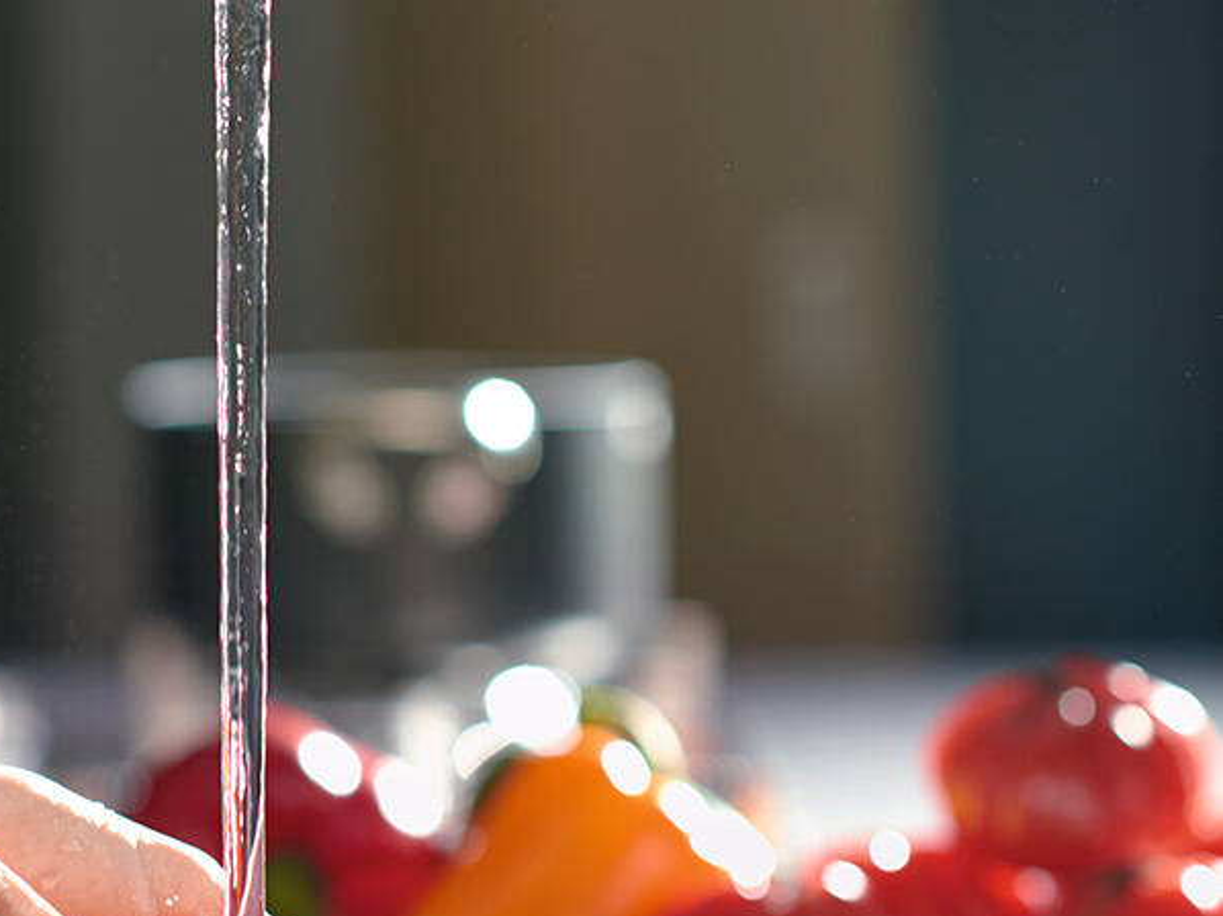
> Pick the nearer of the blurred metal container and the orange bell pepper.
the orange bell pepper
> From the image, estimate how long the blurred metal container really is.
0.23m
